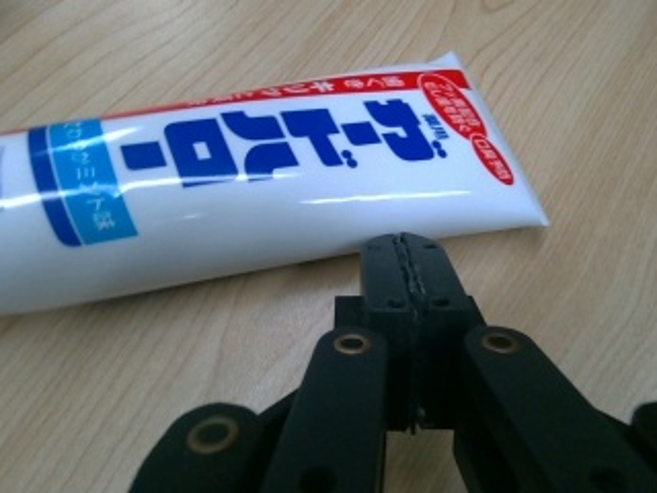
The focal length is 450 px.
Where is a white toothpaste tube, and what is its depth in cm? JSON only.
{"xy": [81, 210], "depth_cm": 9.3}
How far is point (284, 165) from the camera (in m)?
0.105
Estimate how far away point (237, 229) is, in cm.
10.2
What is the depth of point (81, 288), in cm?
10.0
